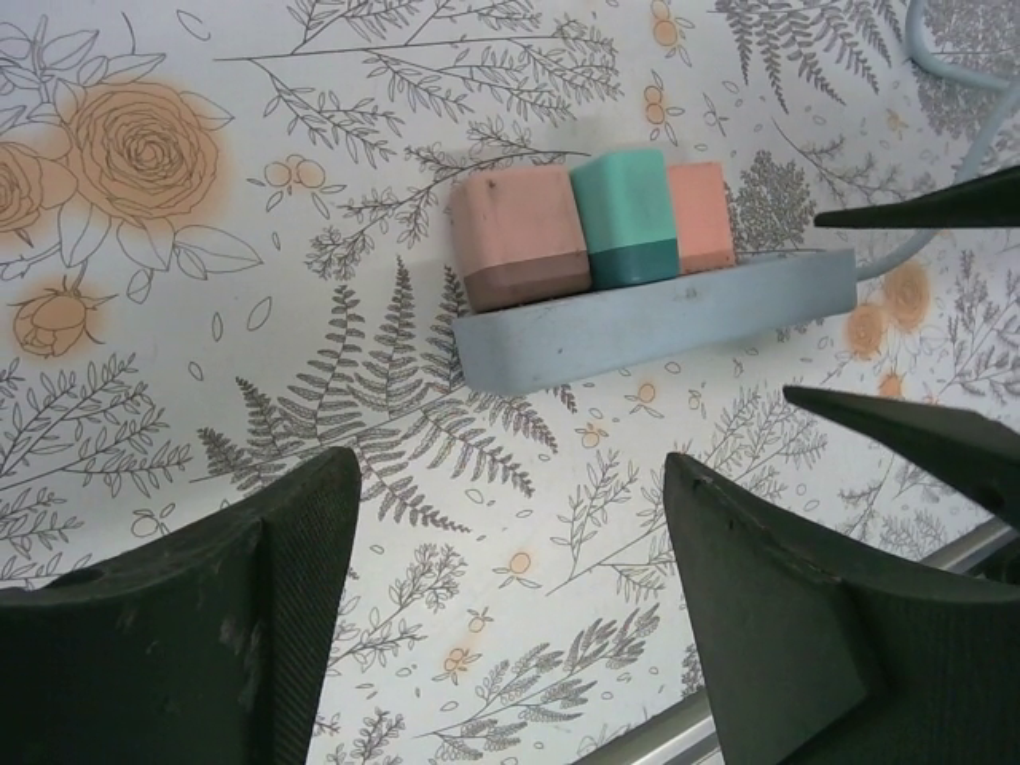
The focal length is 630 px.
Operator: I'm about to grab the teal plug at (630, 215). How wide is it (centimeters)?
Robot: 3 centimeters
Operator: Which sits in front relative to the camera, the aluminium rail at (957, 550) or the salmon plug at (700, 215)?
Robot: the salmon plug
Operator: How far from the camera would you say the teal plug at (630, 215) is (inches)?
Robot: 8 inches
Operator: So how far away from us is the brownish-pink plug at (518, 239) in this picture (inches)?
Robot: 8 inches
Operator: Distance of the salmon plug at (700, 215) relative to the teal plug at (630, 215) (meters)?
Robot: 0.04 meters
